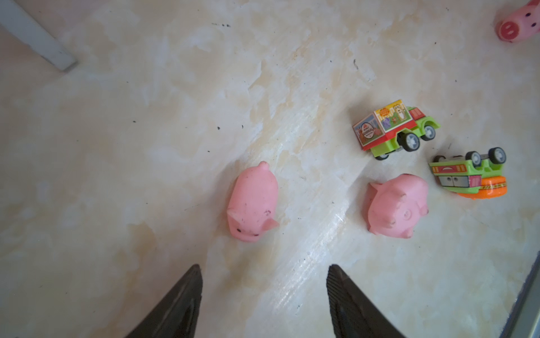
[request] Suppose the green box truck stays put and the pink pig is blown away from it. Would the pink pig drift to the right in the photo?
[reply] no
[request] Which sits closer to the frame's left border: the overturned green-orange vehicle or the pink pig?
[reply] the pink pig
